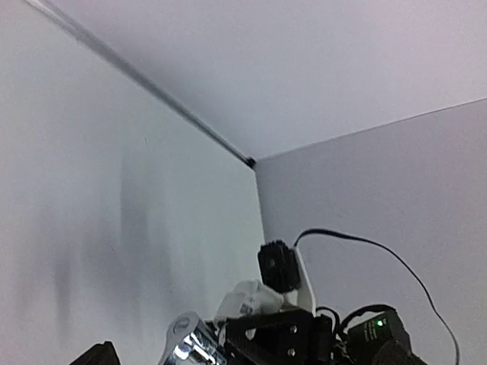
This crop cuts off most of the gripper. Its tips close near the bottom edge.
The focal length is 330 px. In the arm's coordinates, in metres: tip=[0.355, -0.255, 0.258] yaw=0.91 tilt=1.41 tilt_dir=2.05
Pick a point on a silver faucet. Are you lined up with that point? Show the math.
Silver faucet: at (189, 338)
Going straight down, the gripper lands: left of the image
Error right in the image ≈ 0.099 m
Error up in the image ≈ 0.038 m
Image right, in the arm's axes = (cos(yaw), sin(yaw)) = (cos(0.91), sin(0.91)) = (0.614, 0.790)
Image up, in the arm's axes = (-sin(yaw), cos(yaw)) = (-0.790, 0.614)
Move = error right · image right + error up · image up = 0.099 · (0.614, 0.790) + 0.038 · (-0.790, 0.614) = (0.031, 0.102) m
Target = tip + move = (0.355, -0.255) + (0.031, 0.102) = (0.386, -0.153) m
Length of the move = √(0.031² + 0.102²) = 0.107 m
Lined up (within 0.02 m)? 0.107 ≥ 0.02, so no
